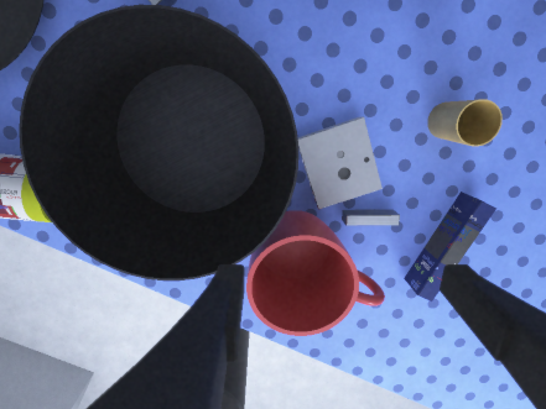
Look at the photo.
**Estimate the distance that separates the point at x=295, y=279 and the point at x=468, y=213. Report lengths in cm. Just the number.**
19.3

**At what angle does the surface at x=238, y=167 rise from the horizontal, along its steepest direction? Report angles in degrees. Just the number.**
0

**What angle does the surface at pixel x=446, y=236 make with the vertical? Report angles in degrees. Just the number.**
0

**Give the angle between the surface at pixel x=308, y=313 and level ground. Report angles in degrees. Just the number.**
88

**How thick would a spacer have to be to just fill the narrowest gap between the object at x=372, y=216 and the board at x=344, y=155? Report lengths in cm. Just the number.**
1.4

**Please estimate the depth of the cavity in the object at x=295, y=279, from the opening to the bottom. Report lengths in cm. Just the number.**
8.5

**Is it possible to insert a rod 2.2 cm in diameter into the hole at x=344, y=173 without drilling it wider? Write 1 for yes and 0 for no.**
0

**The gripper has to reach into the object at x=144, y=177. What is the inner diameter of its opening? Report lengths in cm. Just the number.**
19.4

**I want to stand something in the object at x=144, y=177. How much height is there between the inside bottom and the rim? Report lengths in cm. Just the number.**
10.1

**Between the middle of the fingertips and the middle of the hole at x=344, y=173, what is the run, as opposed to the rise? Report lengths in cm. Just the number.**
5.8

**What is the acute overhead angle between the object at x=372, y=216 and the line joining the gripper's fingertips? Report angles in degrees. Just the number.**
1

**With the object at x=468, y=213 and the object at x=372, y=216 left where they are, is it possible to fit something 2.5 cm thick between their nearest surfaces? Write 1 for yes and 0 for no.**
1

